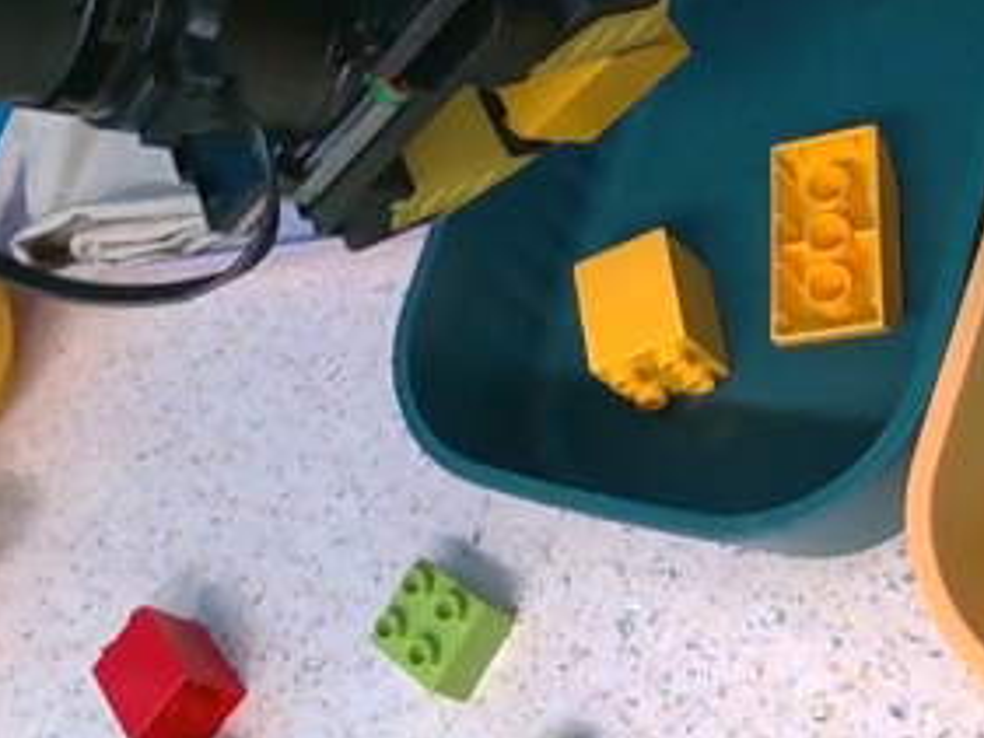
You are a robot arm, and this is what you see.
(1) Always grabbing the rightmost remaining item in view, which of the red cube at (162, 673) or the small green brick at (442, 634) gets picked second?
Solution: the red cube
(2) After flipping this image so top swaps with bottom, is the red cube at (162, 673) on the right or left?
Solution: left
